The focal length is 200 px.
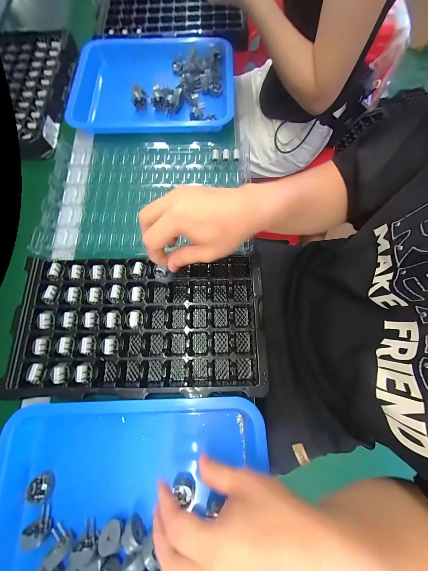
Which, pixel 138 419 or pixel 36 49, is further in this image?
pixel 36 49

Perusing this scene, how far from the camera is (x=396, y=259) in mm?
233

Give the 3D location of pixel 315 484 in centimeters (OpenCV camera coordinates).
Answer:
(18.4, 36.1, 36.3)

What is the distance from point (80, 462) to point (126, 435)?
0.062m

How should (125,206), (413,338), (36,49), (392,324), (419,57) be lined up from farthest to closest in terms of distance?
1. (419,57)
2. (36,49)
3. (125,206)
4. (392,324)
5. (413,338)

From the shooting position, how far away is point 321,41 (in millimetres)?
441

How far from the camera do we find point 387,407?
0.222m

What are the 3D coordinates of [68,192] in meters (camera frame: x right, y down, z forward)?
(-0.269, -0.172, 0.370)

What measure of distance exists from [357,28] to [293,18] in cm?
28.1

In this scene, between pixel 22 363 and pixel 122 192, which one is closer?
pixel 22 363

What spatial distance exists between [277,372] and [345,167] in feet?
1.239

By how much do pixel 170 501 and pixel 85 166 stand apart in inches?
20.27

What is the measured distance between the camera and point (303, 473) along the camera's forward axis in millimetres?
376

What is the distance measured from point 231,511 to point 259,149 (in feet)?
2.511

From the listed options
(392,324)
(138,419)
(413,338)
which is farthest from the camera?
(138,419)

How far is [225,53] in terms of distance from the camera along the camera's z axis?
1.514 feet

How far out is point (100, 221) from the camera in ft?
1.169

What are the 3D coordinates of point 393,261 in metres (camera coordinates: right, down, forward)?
(0.213, -0.029, 0.238)

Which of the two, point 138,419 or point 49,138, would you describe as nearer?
point 138,419

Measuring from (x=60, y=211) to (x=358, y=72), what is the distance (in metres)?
0.692

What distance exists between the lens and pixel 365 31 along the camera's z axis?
0.431 meters

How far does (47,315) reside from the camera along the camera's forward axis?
0.970 feet

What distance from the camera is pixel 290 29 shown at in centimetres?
36.8
